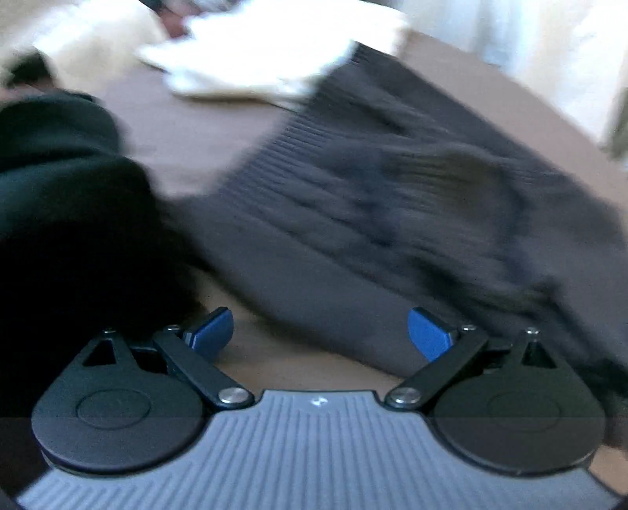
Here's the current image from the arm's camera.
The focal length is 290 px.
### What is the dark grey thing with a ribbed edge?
It looks like a knitted garment, such as a sweater.

### What's the length of the vector from the spot at (x=197, y=272) to the brown bed at (x=188, y=130)? Answer in a sentence.
They're about 6.1 inches apart.

### Assess if the brown bed at (x=188, y=130) is at a larger distance from the camera than the spot at (x=197, y=272).
Yes

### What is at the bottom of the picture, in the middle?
It is the grey ridged body of the gripper.

### For the log: distance between the spot at (x=491, y=147) and the spot at (x=201, y=192)? Tell me briefly.
About 12.9 inches apart.

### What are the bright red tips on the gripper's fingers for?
The tips on the gripper's fingers are blue, not red, and they look like pads for gripping things.

